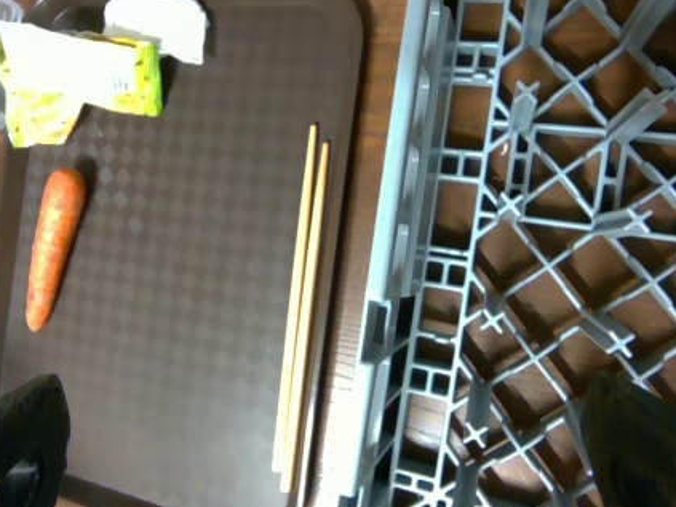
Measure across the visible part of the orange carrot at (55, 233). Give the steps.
True size ≈ 13.4 cm
Endpoints: (31, 328), (71, 170)
Apparent size = √((71 − 31)² + (328 − 170)²) = 163 px
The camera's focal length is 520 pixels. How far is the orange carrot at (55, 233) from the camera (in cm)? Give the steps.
Depth = focal length × true size ÷ apparent size = 520 × 13.4 ÷ 163 = 42.7 cm
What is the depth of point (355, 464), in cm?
24.5
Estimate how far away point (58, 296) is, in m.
0.42
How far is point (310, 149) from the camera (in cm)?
35.7
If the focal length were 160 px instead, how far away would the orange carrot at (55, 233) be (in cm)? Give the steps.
Depth = focal length × true size ÷ apparent size = 160 × 13.4 ÷ 163 = 13.2 cm
